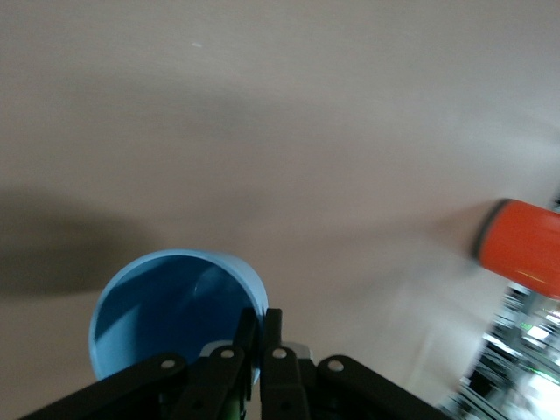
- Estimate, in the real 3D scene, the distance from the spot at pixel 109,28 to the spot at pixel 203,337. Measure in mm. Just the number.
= 218
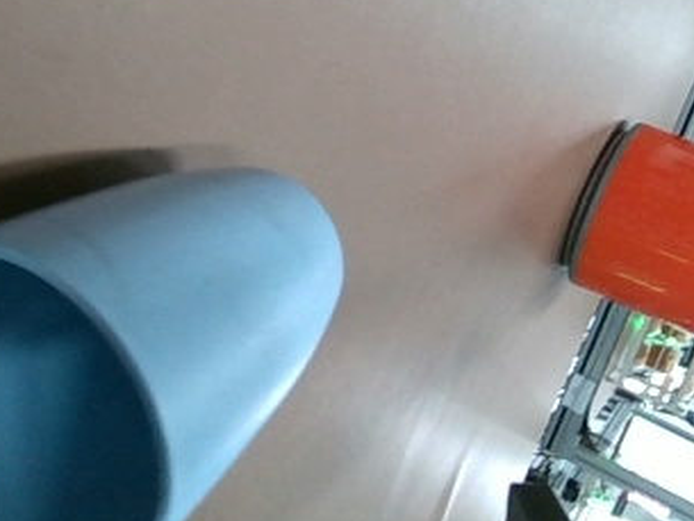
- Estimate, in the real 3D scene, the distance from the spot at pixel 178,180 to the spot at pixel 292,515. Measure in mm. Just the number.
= 307
